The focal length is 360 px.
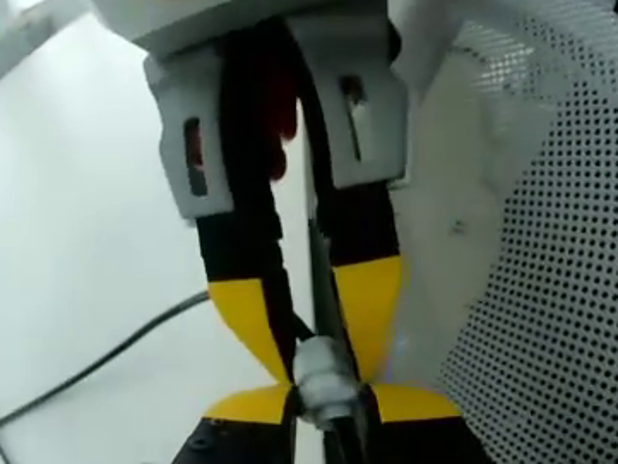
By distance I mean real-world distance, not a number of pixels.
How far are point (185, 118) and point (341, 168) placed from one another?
5.6cm

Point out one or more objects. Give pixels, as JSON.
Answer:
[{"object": "small white cable gland", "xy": [322, 384]}]

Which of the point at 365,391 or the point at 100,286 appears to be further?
the point at 100,286

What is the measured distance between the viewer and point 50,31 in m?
1.781

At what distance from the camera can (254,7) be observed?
0.086m

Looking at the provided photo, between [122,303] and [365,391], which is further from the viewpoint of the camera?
[122,303]

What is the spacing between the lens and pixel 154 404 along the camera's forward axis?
22.6 cm

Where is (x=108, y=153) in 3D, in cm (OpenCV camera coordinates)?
(-28.0, -10.7, 44.3)

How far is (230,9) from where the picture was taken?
83 millimetres

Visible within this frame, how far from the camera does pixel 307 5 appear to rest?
9.1 centimetres

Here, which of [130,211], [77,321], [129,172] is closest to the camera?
[77,321]

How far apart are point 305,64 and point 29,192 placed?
1.677 ft

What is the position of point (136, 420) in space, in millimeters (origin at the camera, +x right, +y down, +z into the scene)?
(-128, 137, 218)

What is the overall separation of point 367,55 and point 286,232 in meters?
0.232

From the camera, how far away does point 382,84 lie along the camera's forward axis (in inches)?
3.84

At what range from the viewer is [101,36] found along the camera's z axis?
950 mm

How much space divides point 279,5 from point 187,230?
0.275 metres

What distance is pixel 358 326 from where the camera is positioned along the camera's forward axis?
110 mm
